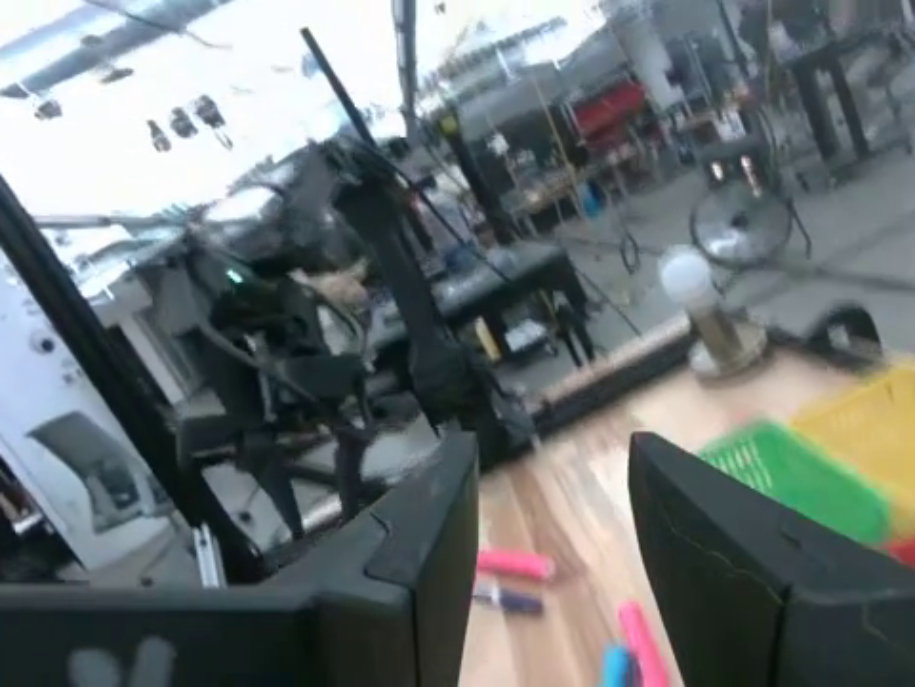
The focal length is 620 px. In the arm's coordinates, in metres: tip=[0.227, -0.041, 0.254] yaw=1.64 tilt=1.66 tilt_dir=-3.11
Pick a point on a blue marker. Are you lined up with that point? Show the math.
Blue marker: at (616, 657)
Where the gripper would land if lowered vertically: below the image
Offset right in the image ≈ -0.038 m
Offset up in the image ≈ 0.239 m
Image right, in the arm's axes = (cos(yaw), sin(yaw)) = (cos(1.64), sin(1.64)) = (-0.069, 0.998)
Image up, in the arm's axes = (-sin(yaw), cos(yaw)) = (-0.998, -0.069)
Move = offset right · image right + offset up · image up = -0.038 · (-0.069, 0.998) + 0.239 · (-0.998, -0.069) = (-0.236, -0.054) m
Target = tip + move = (0.227, -0.041) + (-0.236, -0.054) = (-0.009, -0.095) m
Distance to move = √((-0.236)² + (-0.054)²) = 0.242 m
Lined up (within 0.02 m)? 0.242 ≥ 0.02, so no
